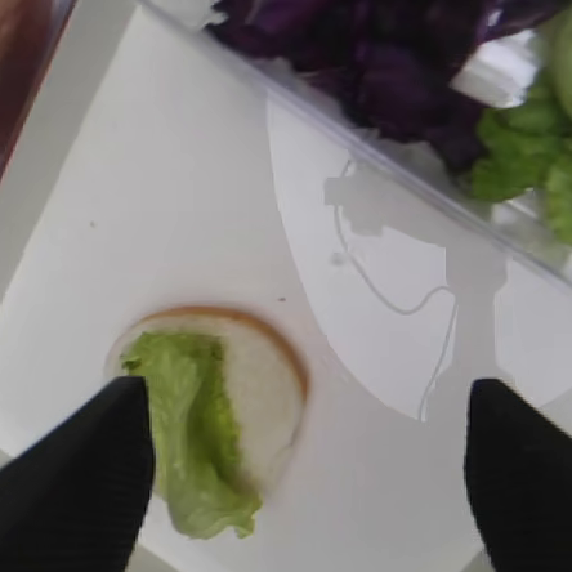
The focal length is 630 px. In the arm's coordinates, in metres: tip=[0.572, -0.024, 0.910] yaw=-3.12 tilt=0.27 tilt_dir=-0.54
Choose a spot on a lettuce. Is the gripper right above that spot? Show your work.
Lettuce: pixel (205, 492)
Going straight down, the gripper lands at: (384, 263)
Offset right in the image ≈ -0.062 m
Offset up in the image ≈ -0.085 m
Image right, in the arm's axes = (cos(yaw), sin(yaw)) = (cos(-3.12), sin(-3.12)) = (-1.000, -0.022)
Image up, in the arm's axes = (-sin(yaw), cos(yaw)) = (0.022, -1.000)
Move = offset right × image right + offset up × image up = -0.062 × (-1.000, -0.022) + (-0.085) × (0.022, -1.000) = (0.060, 0.086) m
Goal = tip + move = (0.572, -0.024) + (0.060, 0.086) = (0.632, 0.062) m
Length of the move = √(0.060² + 0.086²) = 0.105 m
Lined up (within 0.02 m)? 0.105 ≥ 0.02, so no
